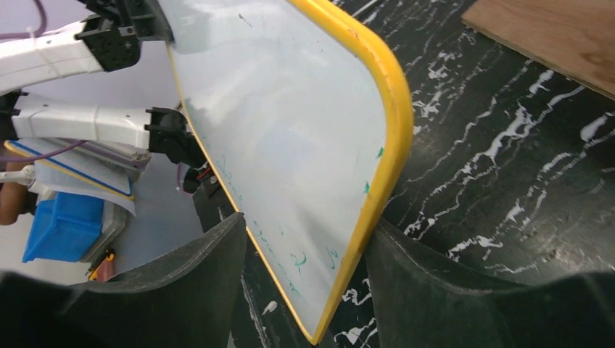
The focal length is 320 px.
How far is the whiteboard at (299,105) from me, looking through this camera? Measure in millimetres. Return JSON.
=> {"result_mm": 137}
how much left or right till im lined up with the whiteboard at (299,105)
Measure in millimetres. Return JSON. Count right as positive.
=> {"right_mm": 5}
Along the approach axis only, how far from the fingertips to the wooden board at (560,30)? Measure in millimetres. Return JSON.
=> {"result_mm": 237}
